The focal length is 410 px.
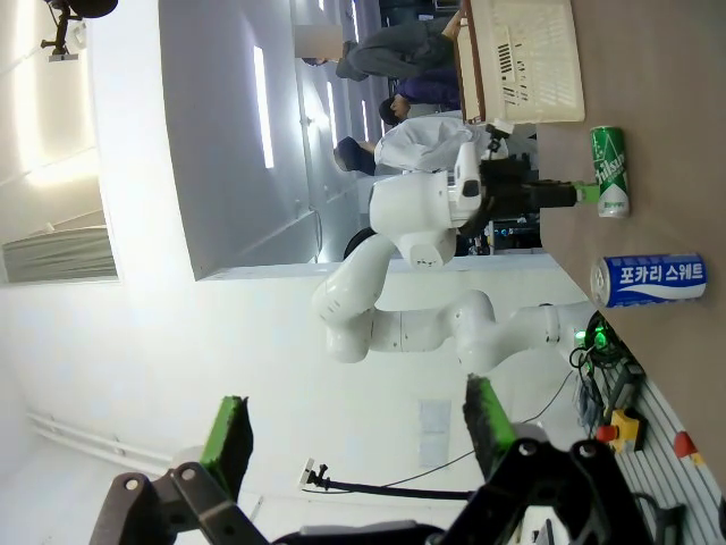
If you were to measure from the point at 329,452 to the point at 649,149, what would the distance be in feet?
8.360

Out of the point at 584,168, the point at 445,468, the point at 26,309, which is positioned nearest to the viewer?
the point at 584,168

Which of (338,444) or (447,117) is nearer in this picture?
(447,117)

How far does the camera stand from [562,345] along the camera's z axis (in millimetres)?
932

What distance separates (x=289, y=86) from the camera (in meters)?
3.782

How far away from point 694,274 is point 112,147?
264.8 cm

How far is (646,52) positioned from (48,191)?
4.010 meters

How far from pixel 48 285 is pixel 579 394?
345.6 cm

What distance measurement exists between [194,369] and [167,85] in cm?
175.9

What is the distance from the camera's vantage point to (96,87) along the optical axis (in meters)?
1.922

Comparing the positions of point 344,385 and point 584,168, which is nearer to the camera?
point 584,168

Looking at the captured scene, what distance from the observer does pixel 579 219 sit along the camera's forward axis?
75.3cm

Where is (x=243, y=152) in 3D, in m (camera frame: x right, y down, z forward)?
(-0.903, -0.958, 2.879)

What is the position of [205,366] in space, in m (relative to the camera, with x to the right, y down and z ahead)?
(-1.006, 0.549, 2.438)

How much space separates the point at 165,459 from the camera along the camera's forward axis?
2.874 metres

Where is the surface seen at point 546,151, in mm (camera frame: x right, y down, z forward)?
(466, -327, 934)

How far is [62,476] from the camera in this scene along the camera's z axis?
2819 millimetres

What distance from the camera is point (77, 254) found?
2.470 meters

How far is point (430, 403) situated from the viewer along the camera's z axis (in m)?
2.264

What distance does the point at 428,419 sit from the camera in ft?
7.582

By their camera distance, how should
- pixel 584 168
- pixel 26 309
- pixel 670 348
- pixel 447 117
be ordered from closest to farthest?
pixel 670 348
pixel 584 168
pixel 447 117
pixel 26 309

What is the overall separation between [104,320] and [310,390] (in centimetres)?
158.2

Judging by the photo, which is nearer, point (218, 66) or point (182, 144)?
point (182, 144)
